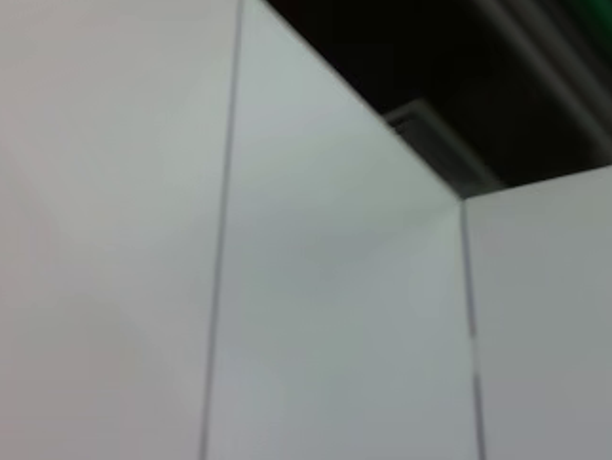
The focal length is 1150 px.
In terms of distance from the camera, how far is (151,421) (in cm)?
71.0

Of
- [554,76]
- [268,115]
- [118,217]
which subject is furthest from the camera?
[554,76]

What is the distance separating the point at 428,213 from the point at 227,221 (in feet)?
1.15

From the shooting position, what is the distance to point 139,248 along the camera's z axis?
753mm

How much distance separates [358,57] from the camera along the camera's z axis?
2654 millimetres

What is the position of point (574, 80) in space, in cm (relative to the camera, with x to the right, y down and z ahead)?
(58.5, -32.5, 249.2)

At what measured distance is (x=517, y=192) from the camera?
1220 mm

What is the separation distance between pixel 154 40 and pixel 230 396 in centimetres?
26.5

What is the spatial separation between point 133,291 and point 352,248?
0.30 meters

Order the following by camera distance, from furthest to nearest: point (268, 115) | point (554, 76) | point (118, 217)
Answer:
point (554, 76)
point (268, 115)
point (118, 217)

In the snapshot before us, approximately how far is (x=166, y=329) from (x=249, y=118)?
0.24m

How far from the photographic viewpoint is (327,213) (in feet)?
3.20

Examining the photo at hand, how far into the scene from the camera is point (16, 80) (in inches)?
28.02

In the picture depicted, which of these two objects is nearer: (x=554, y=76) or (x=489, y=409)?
(x=489, y=409)

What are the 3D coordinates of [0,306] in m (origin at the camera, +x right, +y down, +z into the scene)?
(-0.166, 0.042, 0.642)

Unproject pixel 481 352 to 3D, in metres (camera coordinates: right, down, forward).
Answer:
(0.171, 0.120, 1.122)

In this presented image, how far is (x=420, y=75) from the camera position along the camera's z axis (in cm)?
267.6

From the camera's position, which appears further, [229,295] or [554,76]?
[554,76]

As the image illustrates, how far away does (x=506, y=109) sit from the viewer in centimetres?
273.6

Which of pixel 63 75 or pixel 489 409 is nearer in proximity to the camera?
pixel 63 75

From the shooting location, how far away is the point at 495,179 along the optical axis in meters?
2.94

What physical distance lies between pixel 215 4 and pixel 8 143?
302 mm

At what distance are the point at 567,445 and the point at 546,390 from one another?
59 mm
